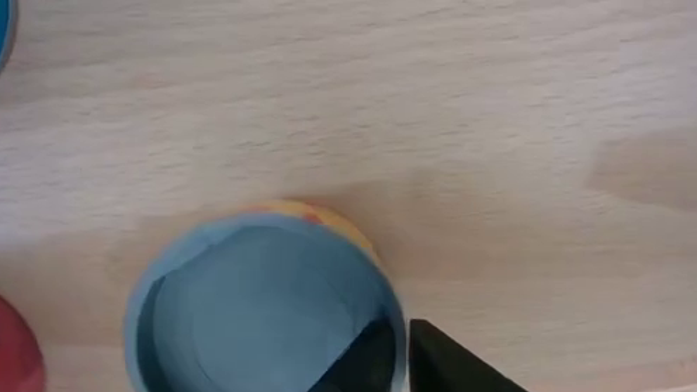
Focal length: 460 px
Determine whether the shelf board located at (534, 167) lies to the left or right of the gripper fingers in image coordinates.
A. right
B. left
A. right
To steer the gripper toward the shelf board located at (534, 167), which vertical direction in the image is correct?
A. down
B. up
B. up
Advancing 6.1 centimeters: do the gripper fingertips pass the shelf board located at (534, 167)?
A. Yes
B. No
A. Yes
